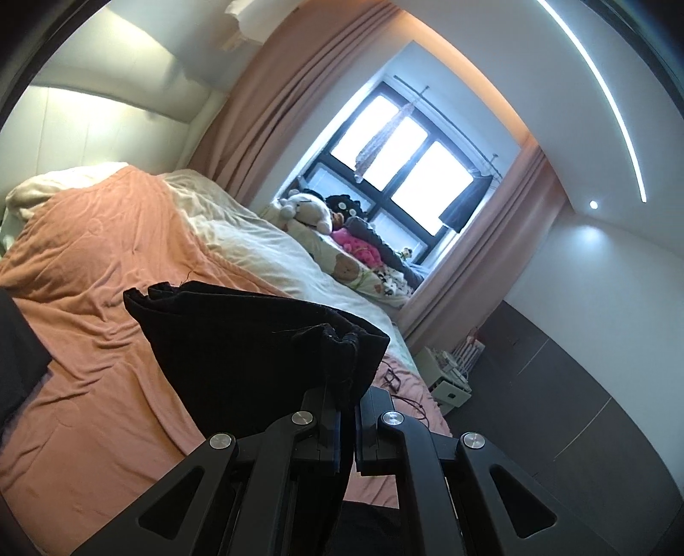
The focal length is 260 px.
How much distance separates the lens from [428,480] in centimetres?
5.0

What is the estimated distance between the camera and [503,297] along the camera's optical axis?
189.7 cm

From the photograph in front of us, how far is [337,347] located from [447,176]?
8.916ft

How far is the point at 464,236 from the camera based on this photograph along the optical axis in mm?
1621

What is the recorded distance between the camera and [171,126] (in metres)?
0.890

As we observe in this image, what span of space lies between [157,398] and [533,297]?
7.520ft

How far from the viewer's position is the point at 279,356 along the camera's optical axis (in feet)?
0.378

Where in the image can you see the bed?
(98, 265)

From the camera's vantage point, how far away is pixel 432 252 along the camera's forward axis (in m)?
2.660

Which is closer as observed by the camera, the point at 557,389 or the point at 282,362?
the point at 282,362

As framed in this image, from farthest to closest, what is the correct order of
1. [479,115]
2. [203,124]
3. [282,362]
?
1. [479,115]
2. [203,124]
3. [282,362]

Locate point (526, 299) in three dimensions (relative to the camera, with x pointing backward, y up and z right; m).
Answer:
(-1.751, -0.030, 1.486)

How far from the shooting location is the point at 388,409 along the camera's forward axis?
0.087m

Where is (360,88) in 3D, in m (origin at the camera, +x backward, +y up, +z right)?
(-1.232, 1.254, 0.113)

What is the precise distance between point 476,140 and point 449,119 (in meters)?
0.318

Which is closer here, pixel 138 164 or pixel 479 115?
pixel 138 164

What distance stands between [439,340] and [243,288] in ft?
5.111

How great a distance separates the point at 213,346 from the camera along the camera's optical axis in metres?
0.118
